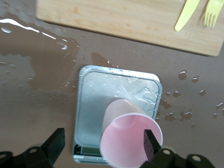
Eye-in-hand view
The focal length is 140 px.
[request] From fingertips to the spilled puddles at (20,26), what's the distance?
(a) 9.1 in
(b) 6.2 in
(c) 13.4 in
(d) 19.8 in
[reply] a
